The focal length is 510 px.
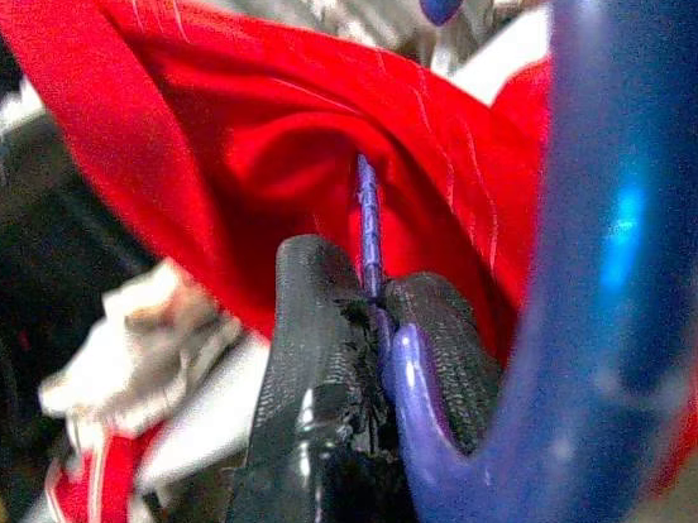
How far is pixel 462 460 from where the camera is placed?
60 millimetres

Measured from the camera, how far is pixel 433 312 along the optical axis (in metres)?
0.074

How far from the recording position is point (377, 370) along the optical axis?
6.5 cm

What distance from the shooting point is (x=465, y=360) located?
6.4cm

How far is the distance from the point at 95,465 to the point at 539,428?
2.277ft

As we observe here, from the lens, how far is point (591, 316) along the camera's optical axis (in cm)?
5.0

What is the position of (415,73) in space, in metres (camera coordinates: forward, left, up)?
(0.153, -0.020, 0.057)

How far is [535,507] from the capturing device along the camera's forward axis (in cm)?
5.5

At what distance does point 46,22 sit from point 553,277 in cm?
21.6

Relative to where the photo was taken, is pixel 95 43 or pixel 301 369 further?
pixel 95 43

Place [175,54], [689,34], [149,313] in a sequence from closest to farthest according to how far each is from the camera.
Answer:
[689,34]
[175,54]
[149,313]

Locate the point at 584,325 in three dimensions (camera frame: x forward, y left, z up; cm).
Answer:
(5.1, -2.3, -0.6)

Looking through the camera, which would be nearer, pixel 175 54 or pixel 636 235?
pixel 636 235

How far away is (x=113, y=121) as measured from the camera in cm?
18.4

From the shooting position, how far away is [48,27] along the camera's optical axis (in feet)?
0.618

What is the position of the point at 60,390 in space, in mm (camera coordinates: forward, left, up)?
(654, 376, -169)

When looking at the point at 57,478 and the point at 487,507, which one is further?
the point at 57,478

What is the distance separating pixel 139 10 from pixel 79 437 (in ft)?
2.105

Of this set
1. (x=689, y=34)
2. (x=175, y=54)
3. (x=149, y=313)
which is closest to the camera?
(x=689, y=34)

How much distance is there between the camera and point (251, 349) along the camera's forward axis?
636 mm

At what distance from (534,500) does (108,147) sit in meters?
0.189

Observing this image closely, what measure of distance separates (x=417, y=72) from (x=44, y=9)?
0.150m
